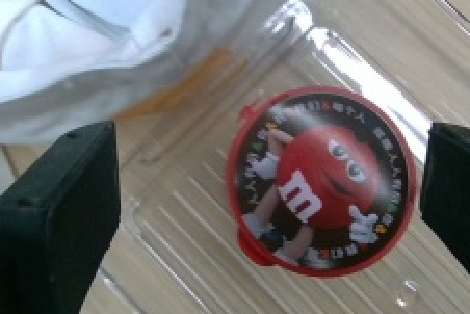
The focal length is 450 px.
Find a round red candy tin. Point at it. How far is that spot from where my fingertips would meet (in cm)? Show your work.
Where the fingertips would meet: pixel (265, 146), depth ≈ 11.2 cm
Round red candy tin: pixel (321, 167), depth ≈ 15.0 cm
Forward = object depth − fingertip depth = 15.0 − 11.2 = 3.8 cm
Right of the fingertips ≈ 2.1 cm
Down from the fingertips ≈ 0.9 cm
Distance = √(forward² + right² + down²) = √(3.8² + 2.1² + 0.9²) = 4.4 cm
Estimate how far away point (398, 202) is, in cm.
15.1
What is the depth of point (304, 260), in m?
0.147
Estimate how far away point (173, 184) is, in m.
0.230
